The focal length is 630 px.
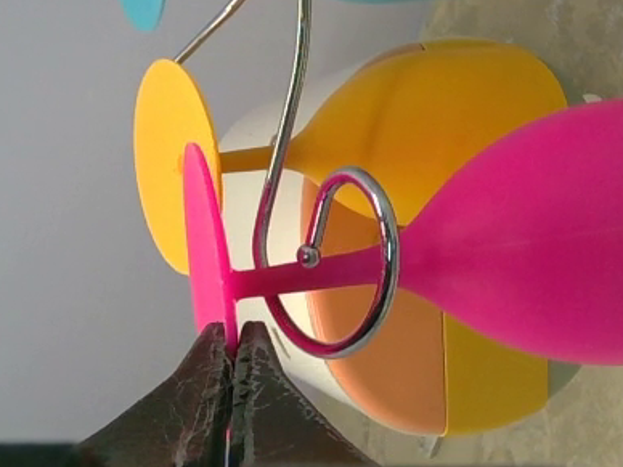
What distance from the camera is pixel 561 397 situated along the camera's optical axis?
19.87 inches

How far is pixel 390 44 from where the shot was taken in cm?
62.1

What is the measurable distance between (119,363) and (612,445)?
0.469 metres

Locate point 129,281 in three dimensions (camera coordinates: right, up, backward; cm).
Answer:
(-18.3, -4.8, -61.7)

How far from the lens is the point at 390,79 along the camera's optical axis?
0.254m

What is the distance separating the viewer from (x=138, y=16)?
258mm

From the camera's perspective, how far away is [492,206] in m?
0.166

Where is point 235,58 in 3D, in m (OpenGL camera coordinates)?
(-0.069, 0.156, -0.553)

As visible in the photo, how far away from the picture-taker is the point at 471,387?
36.2cm

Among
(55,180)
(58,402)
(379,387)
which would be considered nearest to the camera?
(379,387)

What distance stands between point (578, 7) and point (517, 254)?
1.219 ft

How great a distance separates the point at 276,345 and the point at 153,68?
212 mm

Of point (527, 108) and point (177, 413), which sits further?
point (527, 108)

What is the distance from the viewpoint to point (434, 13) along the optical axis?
590mm

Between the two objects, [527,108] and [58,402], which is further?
[58,402]

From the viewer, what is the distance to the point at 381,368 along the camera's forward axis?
334mm

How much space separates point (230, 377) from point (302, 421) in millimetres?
23

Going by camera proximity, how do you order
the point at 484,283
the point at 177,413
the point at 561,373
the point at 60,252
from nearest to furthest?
1. the point at 177,413
2. the point at 484,283
3. the point at 561,373
4. the point at 60,252

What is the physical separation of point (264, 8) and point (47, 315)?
1.160 ft

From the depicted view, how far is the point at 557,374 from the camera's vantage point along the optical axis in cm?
40.2

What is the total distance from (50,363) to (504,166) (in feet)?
1.871

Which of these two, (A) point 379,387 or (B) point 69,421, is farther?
(B) point 69,421

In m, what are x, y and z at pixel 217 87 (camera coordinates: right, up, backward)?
(-0.085, 0.132, -0.559)
